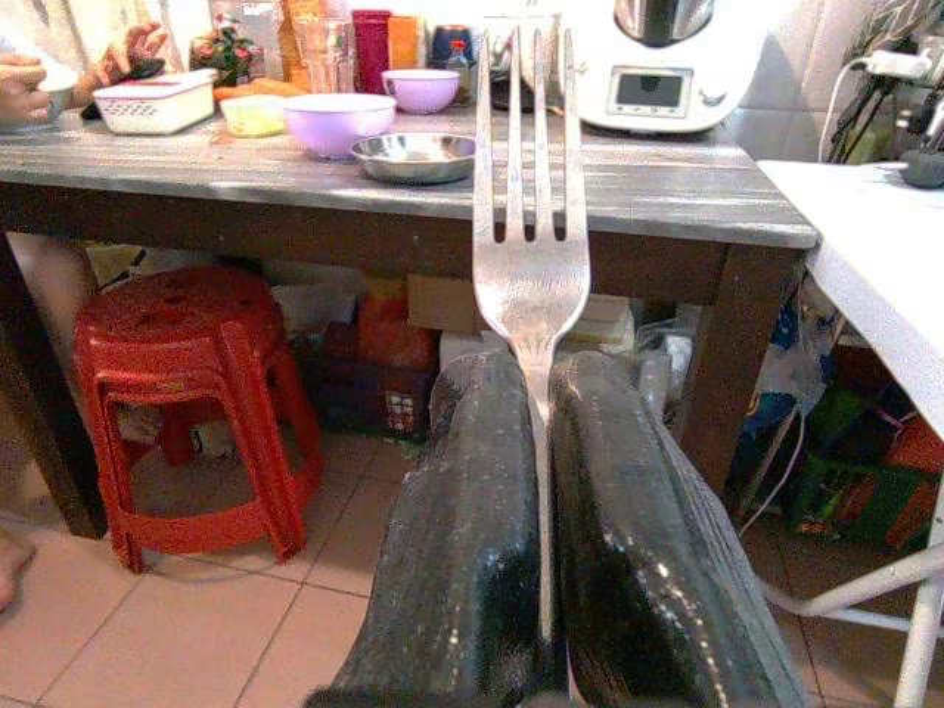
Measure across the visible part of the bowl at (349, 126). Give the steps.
Actual size ≈ 12.0 cm
Edges: (288, 126), (390, 126)
Size in the image = 390 − 288 = 102 px
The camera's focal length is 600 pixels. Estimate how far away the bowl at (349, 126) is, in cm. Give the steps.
Depth = focal length × actual size / size in the image = 600 × 12.0 / 102 = 70.6 cm
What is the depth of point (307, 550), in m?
1.111
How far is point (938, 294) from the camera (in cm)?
41.4
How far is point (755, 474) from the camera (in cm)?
104.5
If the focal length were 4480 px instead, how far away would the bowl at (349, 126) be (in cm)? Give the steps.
Depth = focal length × actual size / size in the image = 4480 × 12.0 / 102 = 527.1 cm
